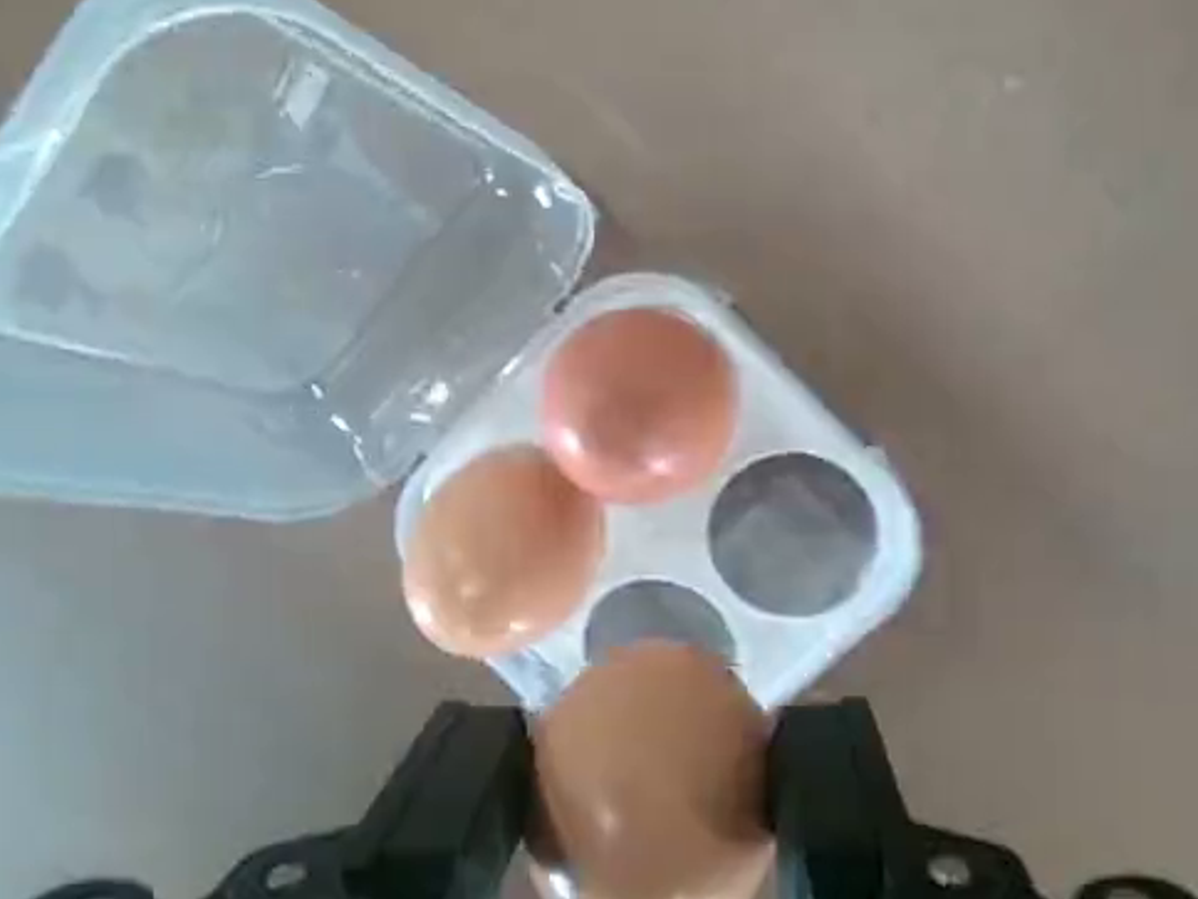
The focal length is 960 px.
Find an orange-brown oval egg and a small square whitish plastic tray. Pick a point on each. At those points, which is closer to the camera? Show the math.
Orange-brown oval egg: at (639, 385), depth ≈ 19.6 cm
Small square whitish plastic tray: at (775, 563), depth ≈ 25.2 cm
Comparison: 19.6 < 25.2
Closer: orange-brown oval egg
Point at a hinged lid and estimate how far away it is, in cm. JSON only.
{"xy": [238, 256], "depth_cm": 19.0}
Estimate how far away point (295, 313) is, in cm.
21.0
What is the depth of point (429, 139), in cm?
19.2
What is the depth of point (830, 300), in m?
0.241
